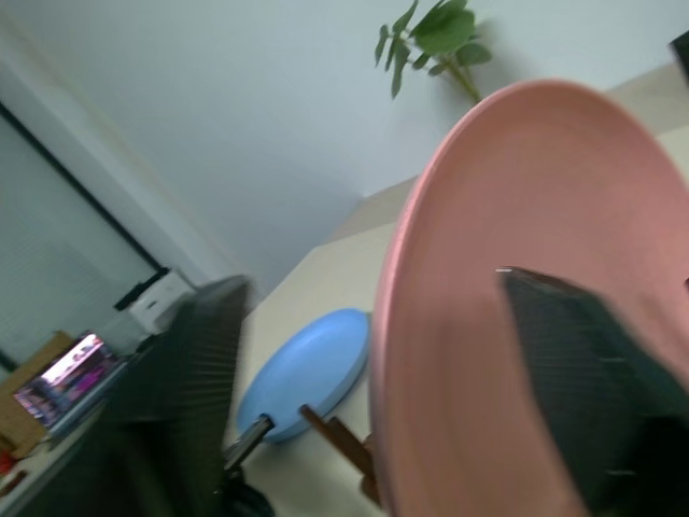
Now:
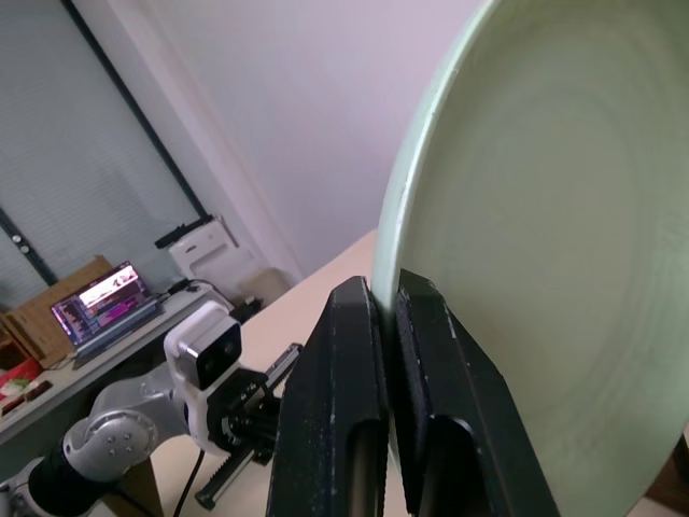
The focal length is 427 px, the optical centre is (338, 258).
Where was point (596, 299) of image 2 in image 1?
hidden
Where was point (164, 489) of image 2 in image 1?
out of view
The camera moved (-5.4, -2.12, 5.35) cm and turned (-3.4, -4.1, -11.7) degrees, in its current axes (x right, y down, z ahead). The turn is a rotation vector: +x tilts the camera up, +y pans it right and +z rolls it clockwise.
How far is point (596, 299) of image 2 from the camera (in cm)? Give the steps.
Match in image 1: hidden, so can't triangulate
Depth ~ 15.6 cm
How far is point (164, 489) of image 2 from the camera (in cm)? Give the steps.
Match in image 1: out of view, so can't triangulate
Depth ~ 46.5 cm
